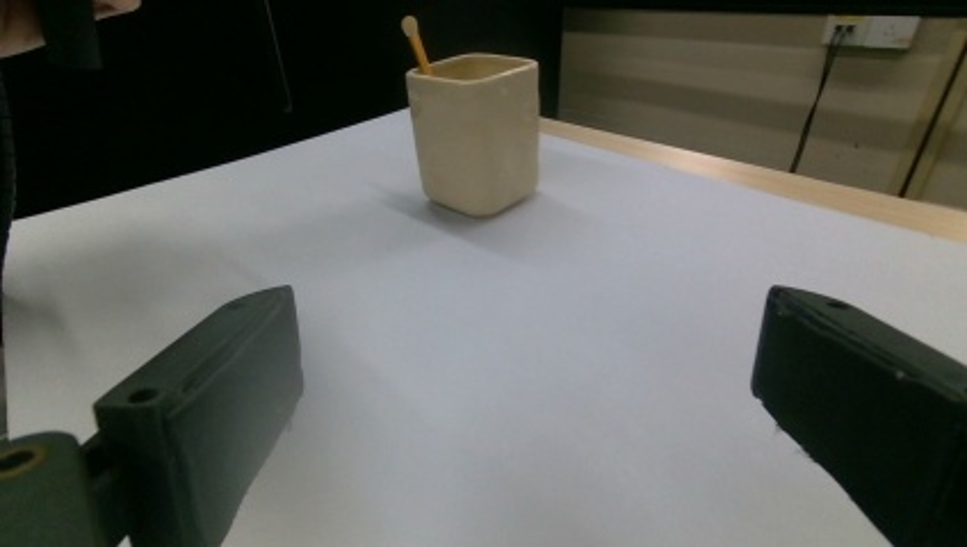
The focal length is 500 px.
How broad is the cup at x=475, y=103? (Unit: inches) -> 3.8 in
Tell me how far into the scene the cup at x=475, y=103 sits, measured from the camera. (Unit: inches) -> 13.6 in
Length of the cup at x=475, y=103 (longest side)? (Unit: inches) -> 5.4 in
